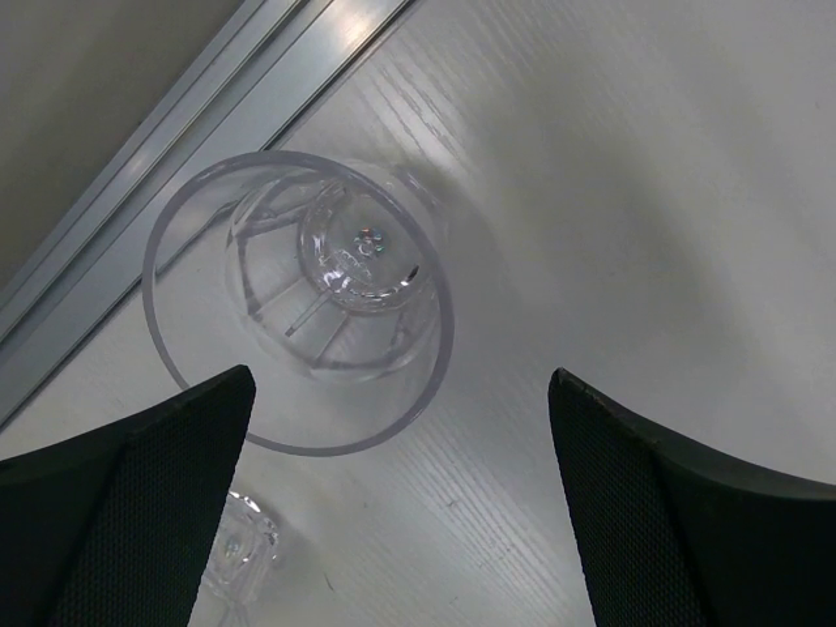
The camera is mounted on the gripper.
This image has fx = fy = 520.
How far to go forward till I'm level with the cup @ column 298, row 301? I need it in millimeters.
Something like 68 mm.
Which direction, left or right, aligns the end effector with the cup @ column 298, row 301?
Left.
